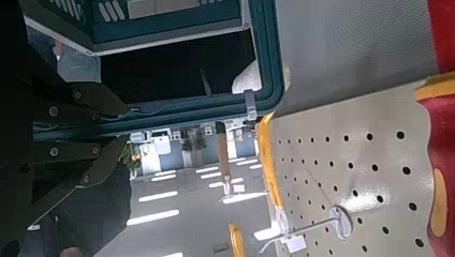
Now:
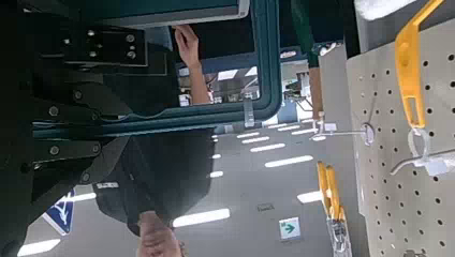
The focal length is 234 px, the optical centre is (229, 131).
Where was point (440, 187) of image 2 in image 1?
[319, 252]
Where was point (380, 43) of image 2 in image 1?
[281, 112]
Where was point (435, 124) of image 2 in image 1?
[310, 195]
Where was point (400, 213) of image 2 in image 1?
out of view
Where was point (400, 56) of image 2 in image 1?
[262, 145]
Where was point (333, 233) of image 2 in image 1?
out of view
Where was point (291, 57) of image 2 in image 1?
hidden
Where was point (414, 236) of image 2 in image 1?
out of view
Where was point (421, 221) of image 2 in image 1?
out of view
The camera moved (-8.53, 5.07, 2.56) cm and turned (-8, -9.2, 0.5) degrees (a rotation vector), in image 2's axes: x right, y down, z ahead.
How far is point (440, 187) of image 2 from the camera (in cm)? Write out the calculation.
Same point in image 1: (319, 252)
Lens distortion: small
Corrected for the turn = (319, 252) rotated by (8, 9.2, -0.5) degrees = (359, 220)
Parallax in x = 359 - 440 = -81 px
Pixels from centre = 359 - 229 = 130 px
Depth = (focal length * move right - pixels from centre * move ahead) / parallax = (234 * (-8.53) - 130 * 2.56) / (-81) = (-1996.02 - 332.8) / (-81) = -2328.82 / (-81) = 28.8 cm
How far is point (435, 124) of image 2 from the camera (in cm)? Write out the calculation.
Same point in image 1: (310, 195)
Lens distortion: small
Corrected for the turn = (310, 195) rotated by (8, 9.2, -0.5) degrees = (352, 163)
Parallax in x = 352 - 435 = -83 px
Pixels from centre = 352 - 229 = 123 px
Depth = (focal length * move right - pixels from centre * move ahead) / parallax = (234 * (-8.53) - 123 * 2.56) / (-83) = (-1996.02 - 314.88) / (-83) = -2310.9 / (-83) = 27.8 cm
